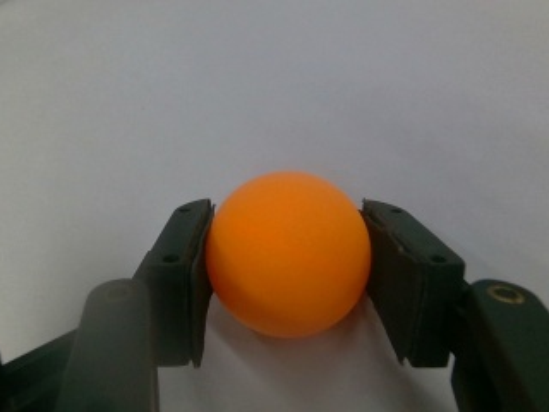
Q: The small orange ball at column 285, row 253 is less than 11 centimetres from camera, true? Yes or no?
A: yes
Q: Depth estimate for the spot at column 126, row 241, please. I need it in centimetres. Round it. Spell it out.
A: twelve centimetres
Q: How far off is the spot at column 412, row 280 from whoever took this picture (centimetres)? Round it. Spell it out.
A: seven centimetres
